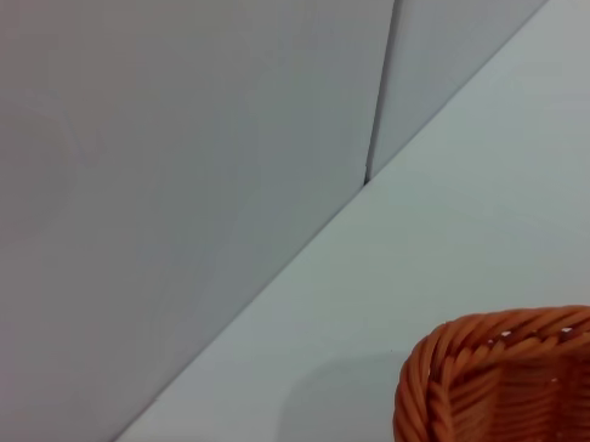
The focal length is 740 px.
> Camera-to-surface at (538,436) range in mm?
256
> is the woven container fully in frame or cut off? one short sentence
It's cut off by the edge of the frame.
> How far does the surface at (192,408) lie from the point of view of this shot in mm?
298
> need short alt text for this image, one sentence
An orange-brown woven basket sits on a white surface beside a pale grey panel.
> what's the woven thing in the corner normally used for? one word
Storage
